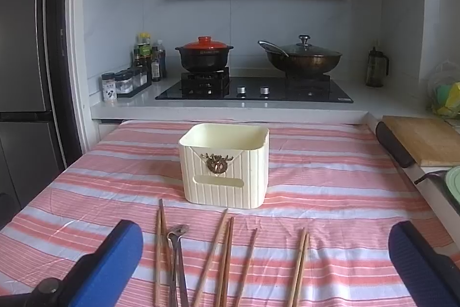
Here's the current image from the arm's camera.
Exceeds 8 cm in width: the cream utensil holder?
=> yes
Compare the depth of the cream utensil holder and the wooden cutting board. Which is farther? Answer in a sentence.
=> That would be the wooden cutting board.
